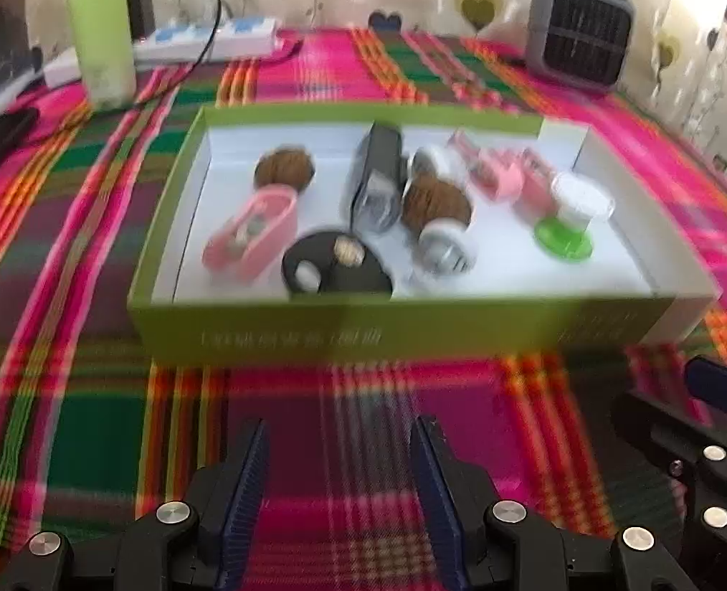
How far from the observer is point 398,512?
4.90 inches

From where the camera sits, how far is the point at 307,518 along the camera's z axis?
12.1 cm

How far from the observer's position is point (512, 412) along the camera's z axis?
151 mm

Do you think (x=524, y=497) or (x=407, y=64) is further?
(x=407, y=64)

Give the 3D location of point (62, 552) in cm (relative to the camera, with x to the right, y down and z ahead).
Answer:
(-5.4, 4.6, 5.6)

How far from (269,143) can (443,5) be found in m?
0.436

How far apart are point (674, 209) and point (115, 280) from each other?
1.184 ft

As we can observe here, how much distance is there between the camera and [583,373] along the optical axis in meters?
0.164

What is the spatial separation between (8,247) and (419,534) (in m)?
0.247

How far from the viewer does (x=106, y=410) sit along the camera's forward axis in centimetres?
13.6

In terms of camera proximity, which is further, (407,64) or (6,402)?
(407,64)

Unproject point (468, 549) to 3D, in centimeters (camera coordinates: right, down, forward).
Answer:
(2.0, 4.6, 6.9)

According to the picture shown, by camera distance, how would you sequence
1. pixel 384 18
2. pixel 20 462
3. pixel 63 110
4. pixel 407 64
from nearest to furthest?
pixel 20 462, pixel 63 110, pixel 407 64, pixel 384 18

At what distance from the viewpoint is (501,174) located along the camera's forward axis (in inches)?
8.62

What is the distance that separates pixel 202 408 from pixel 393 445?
0.066 metres

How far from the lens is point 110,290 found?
0.172m

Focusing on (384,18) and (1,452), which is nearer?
(1,452)

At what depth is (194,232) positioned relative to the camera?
0.648 ft

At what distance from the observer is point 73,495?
0.113m

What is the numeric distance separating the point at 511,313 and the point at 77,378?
0.531ft

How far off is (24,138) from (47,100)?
9.8 cm

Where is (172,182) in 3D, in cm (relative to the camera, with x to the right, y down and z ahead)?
(-8.0, -4.9, 17.1)

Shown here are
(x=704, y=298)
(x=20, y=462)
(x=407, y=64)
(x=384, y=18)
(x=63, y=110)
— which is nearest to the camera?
(x=20, y=462)
